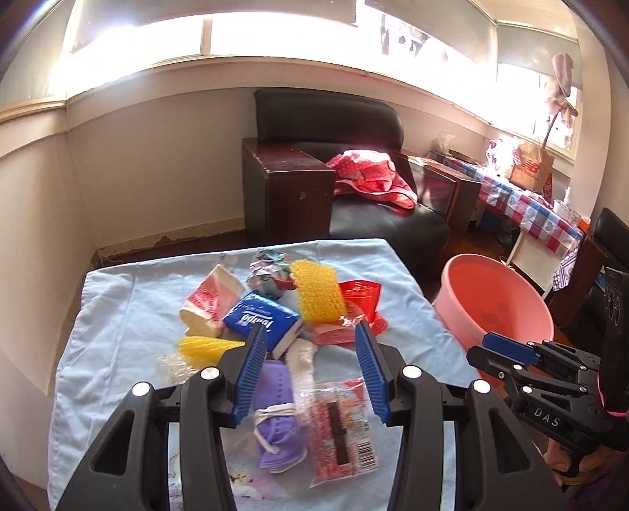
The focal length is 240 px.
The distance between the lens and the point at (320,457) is 14 cm.
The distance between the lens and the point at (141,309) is 27 cm.
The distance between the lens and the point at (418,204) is 98 cm.
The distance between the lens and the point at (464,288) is 39 cm.
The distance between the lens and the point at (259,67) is 83 cm.
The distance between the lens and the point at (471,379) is 21 cm.
